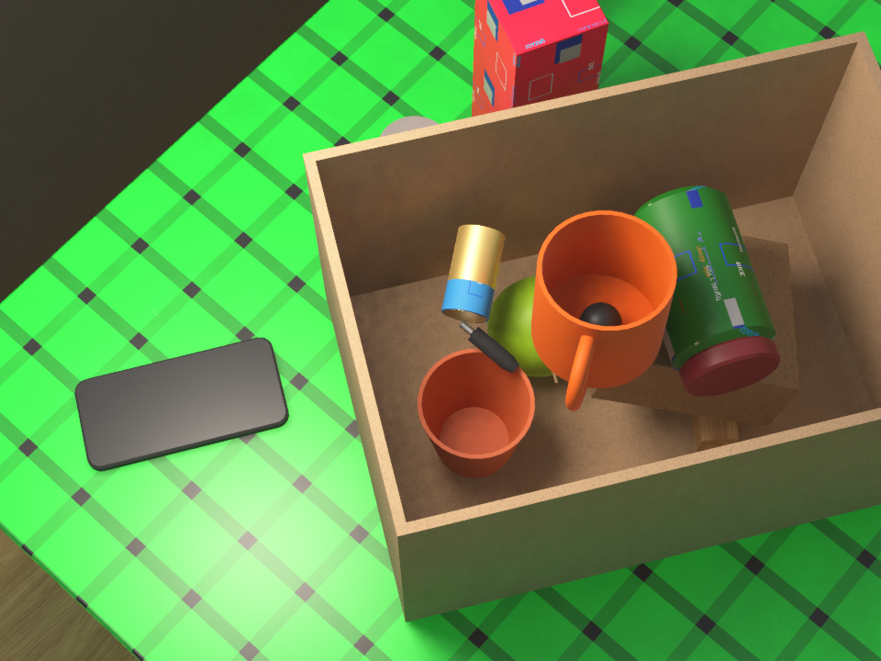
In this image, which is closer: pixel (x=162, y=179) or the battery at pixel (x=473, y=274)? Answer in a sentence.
Checking pixel (x=162, y=179) against the battery at pixel (x=473, y=274), the one with less depth is the battery at pixel (x=473, y=274).
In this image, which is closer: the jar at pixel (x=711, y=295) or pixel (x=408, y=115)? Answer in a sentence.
Checking the jar at pixel (x=711, y=295) against pixel (x=408, y=115), the one with less depth is the jar at pixel (x=711, y=295).
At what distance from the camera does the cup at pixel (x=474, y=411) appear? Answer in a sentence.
From the look of it, the cup at pixel (x=474, y=411) is 119.2 centimeters from the camera.
